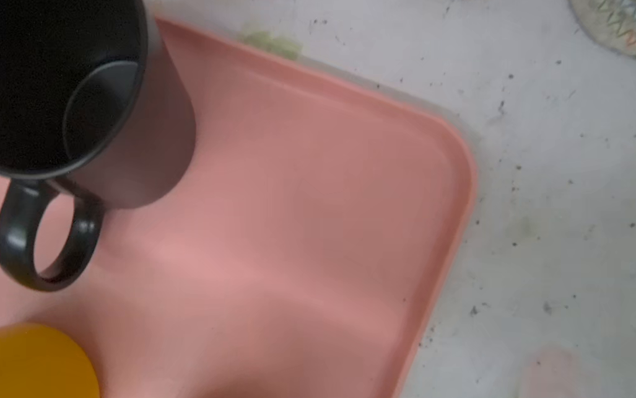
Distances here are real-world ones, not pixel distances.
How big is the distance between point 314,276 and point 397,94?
0.100m

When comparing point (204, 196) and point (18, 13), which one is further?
point (204, 196)

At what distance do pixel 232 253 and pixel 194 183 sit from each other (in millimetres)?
42

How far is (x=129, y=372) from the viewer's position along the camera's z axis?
204 millimetres

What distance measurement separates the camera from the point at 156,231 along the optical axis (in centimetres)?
21.6

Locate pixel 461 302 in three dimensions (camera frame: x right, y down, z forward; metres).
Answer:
(0.070, 0.051, 0.235)

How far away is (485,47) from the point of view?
25.3cm

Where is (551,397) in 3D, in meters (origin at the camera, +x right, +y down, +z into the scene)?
(0.112, 0.094, 0.235)

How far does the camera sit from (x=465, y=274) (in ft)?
0.777

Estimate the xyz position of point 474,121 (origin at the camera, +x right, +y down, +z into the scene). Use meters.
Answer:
(0.075, -0.035, 0.247)

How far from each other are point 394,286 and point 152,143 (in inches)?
5.50

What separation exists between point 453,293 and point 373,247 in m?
0.046

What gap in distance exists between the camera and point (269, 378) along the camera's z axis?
0.214 m

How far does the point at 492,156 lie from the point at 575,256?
0.200ft

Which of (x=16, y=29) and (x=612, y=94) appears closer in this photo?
(x=16, y=29)

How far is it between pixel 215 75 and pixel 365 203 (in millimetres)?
103

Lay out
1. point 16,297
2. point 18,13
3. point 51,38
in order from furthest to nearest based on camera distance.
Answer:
point 16,297 > point 51,38 > point 18,13

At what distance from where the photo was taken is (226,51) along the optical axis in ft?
0.742

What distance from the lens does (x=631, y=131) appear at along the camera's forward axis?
0.838ft

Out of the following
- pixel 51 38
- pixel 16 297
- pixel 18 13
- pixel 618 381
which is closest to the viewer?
pixel 18 13

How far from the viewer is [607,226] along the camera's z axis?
0.248m

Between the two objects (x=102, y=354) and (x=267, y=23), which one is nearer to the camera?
(x=102, y=354)

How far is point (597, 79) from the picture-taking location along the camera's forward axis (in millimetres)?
257
